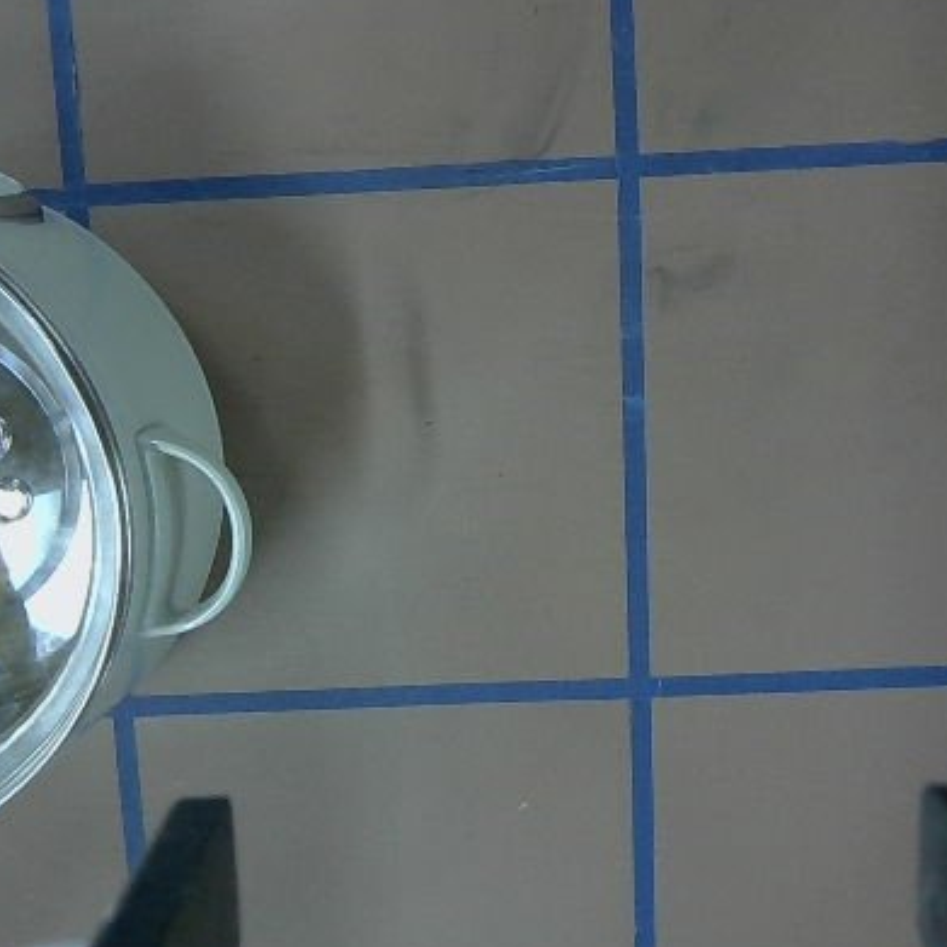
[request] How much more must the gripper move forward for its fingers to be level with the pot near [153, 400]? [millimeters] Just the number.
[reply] 254
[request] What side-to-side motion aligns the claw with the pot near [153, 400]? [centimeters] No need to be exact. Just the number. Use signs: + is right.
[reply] -13
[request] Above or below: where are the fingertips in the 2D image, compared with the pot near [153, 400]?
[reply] below
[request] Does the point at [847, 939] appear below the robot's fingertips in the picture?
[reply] yes
